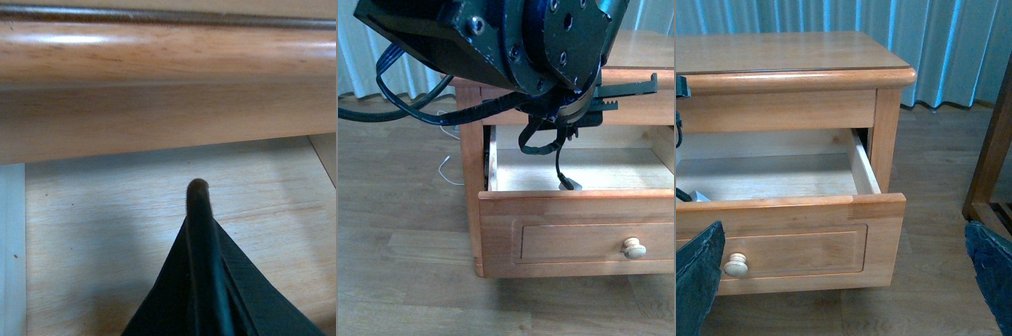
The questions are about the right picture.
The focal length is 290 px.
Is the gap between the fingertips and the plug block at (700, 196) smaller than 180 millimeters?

Nope.

